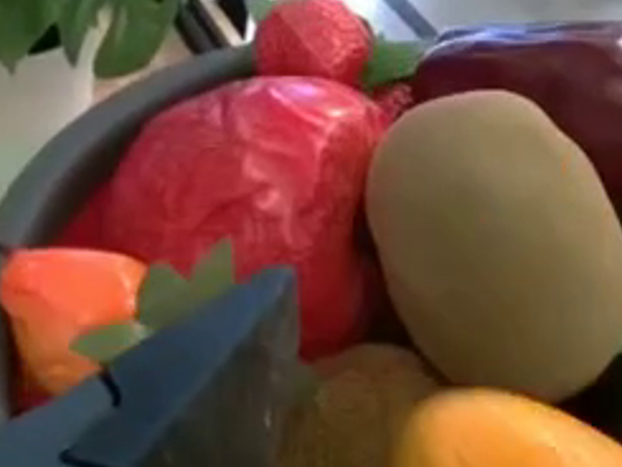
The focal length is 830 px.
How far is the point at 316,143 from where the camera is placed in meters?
0.185

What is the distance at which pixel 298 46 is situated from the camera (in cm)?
23.3

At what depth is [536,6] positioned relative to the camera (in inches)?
98.00

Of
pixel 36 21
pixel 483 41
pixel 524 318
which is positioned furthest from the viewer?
pixel 36 21

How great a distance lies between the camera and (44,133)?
469mm

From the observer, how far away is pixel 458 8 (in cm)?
238.5

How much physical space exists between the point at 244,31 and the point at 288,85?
460 millimetres

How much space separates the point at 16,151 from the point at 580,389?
231mm

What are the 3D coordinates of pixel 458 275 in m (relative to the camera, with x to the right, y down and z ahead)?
(0.027, 0.008, 0.149)

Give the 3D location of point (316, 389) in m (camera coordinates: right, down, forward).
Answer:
(0.002, 0.029, 0.158)

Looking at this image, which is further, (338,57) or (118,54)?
(118,54)

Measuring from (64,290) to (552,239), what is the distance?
0.095 meters

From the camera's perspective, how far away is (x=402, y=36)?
2.218m

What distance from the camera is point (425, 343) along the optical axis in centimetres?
15.8

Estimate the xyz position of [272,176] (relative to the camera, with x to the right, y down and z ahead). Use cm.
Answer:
(-0.8, -1.2, 18.0)

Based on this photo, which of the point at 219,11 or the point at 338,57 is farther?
the point at 219,11

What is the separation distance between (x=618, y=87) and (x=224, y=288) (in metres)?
0.105

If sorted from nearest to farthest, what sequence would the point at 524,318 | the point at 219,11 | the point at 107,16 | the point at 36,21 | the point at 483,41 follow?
the point at 524,318, the point at 483,41, the point at 36,21, the point at 107,16, the point at 219,11

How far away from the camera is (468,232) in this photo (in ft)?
0.493

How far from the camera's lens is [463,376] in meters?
0.154

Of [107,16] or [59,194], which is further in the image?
[107,16]

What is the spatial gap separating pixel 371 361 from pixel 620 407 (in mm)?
49
